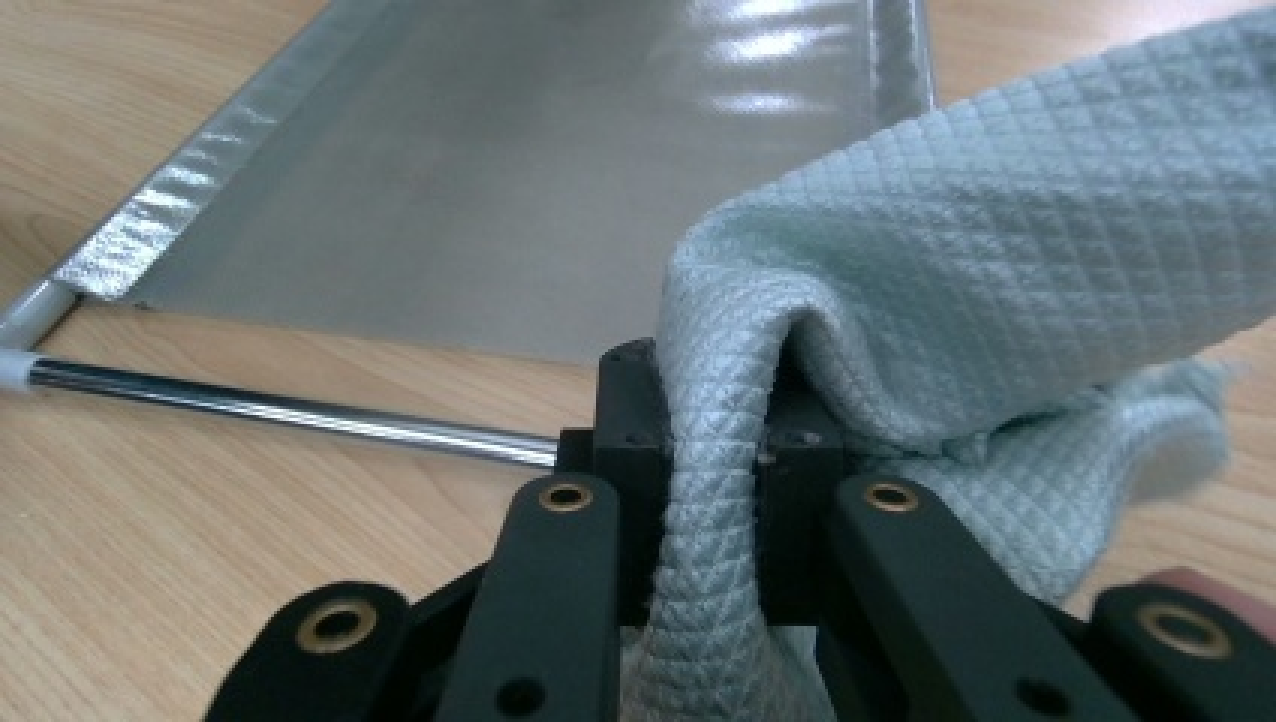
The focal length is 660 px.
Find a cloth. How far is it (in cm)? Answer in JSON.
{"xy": [1021, 248], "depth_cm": 7.6}
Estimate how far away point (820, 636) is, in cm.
7.6
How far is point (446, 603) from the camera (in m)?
0.07
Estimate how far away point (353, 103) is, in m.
0.26
